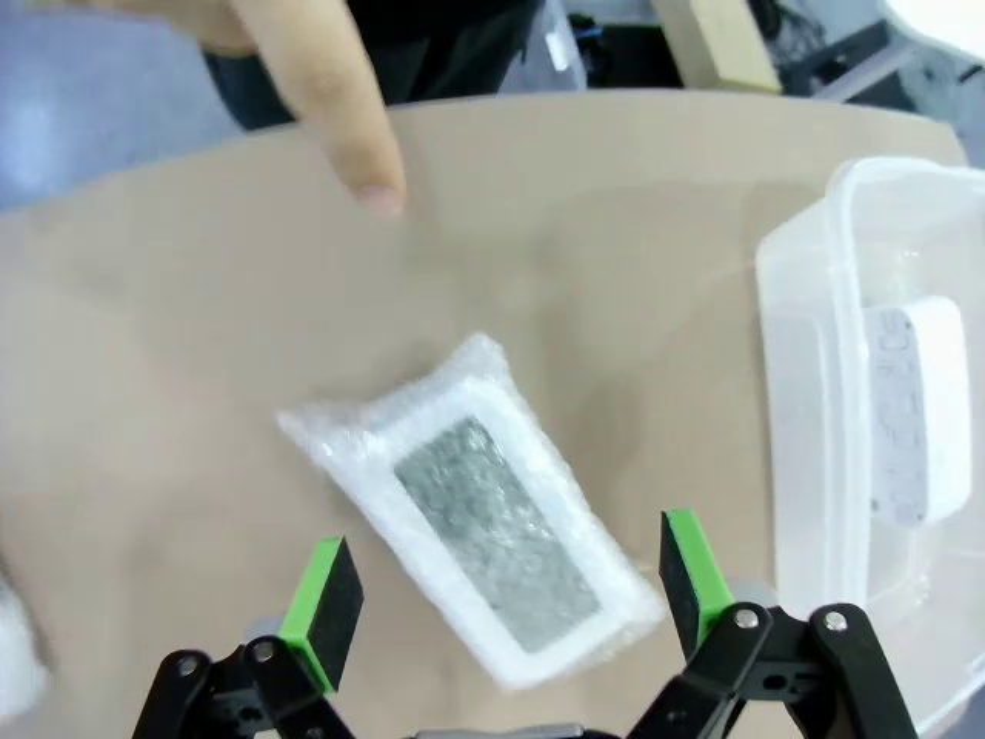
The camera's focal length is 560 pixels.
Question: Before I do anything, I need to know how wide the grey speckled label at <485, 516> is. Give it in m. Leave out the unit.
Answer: 0.039

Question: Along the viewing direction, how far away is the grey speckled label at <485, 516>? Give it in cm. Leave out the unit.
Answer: 22.1

